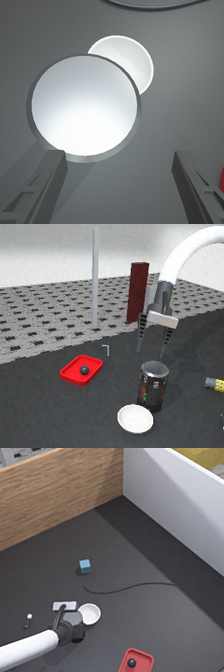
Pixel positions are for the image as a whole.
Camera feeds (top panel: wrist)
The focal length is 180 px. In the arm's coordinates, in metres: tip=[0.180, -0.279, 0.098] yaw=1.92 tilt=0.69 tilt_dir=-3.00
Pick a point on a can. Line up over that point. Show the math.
Can: at (84, 107)
Where the gripper would land if it went straight down: (101, 154)
Error right in the picture ≈ -0.018 m
Error up in the picture ≈ 0.029 m
Picture right, in the arm's axes = (cos(yaw), sin(yaw)) = (cos(1.92), sin(1.92)) = (-0.342, 0.940)
Picture up, in the arm's axes = (-sin(yaw), cos(yaw)) = (-0.940, -0.342)
Move = error right × picture right + error up × picture up = -0.018 × (-0.342, 0.940) + 0.029 × (-0.940, -0.342) = (-0.021, -0.027) m
New position = tip + move = (0.180, -0.279) + (-0.021, -0.027) = (0.159, -0.306) m
Distance to move = √((-0.021)² + (-0.027)²) = 0.034 m
Already lined up (within 0.02 m)? 0.034 ≥ 0.02, so no
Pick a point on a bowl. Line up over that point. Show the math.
Bowl: at (127, 58)
Where the gripper would land if it went straight down: (101, 154)
Error right in the picture ≈ 0.030 m
Error up in the picture ≈ 0.127 m
Picture right, in the arm's axes = (cos(yaw), sin(yaw)) = (cos(1.92), sin(1.92)) = (-0.342, 0.940)
Picture up, in the arm's axes = (-sin(yaw), cos(yaw)) = (-0.940, -0.342)
Move = error right × picture right + error up × picture up = 0.030 × (-0.342, 0.940) + 0.127 × (-0.940, -0.342) = (-0.130, -0.015) m
New position = tip + move = (0.180, -0.279) + (-0.130, -0.015) = (0.050, -0.294) m
Distance to move = √((-0.130)² + (-0.015)²) = 0.131 m
Already lined up (within 0.02 m)? 0.131 ≥ 0.02, so no
